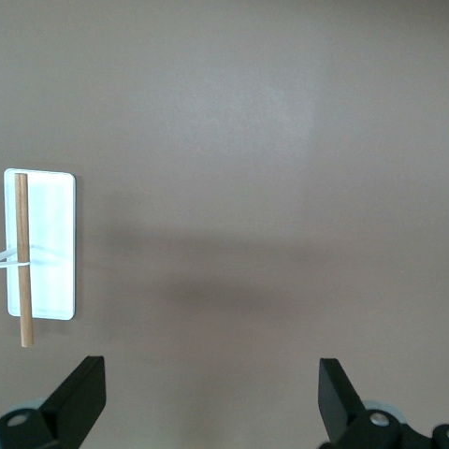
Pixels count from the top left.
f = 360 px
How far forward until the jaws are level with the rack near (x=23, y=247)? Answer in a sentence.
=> For the fingertips to be even with the rack near (x=23, y=247), the arm must advance 12.2 inches.
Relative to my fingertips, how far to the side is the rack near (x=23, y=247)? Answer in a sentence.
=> The lateral shift required before the jaws line up with the rack near (x=23, y=247) is 10.6 inches to the left.
